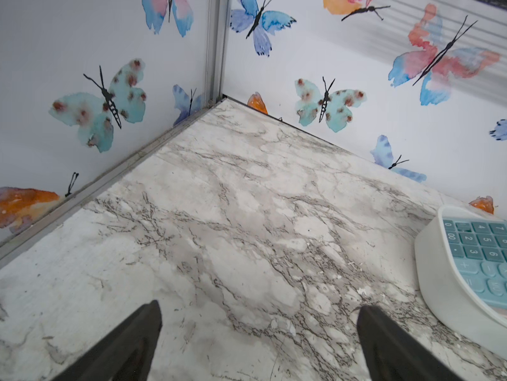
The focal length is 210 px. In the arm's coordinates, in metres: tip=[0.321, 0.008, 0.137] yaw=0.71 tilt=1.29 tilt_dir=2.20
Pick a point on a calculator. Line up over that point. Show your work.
Calculator: at (504, 261)
Where the gripper would land: (221, 371)
Offset right in the image ≈ 0.304 m
Offset up in the image ≈ 0.091 m
Image right, in the arm's axes = (cos(yaw), sin(yaw)) = (cos(0.71), sin(0.71)) = (0.758, 0.652)
Image up, in the arm's axes = (-sin(yaw), cos(yaw)) = (-0.652, 0.758)
Move = offset right × image right + offset up × image up = 0.304 × (0.758, 0.652) + 0.091 × (-0.652, 0.758) = (0.171, 0.267) m
Goal = tip + move = (0.321, 0.008) + (0.171, 0.267) = (0.492, 0.275) m
Length of the move = √(0.171² + 0.267²) = 0.317 m
Lined up before the move (within 0.02 m)? 0.317 ≥ 0.02, so no
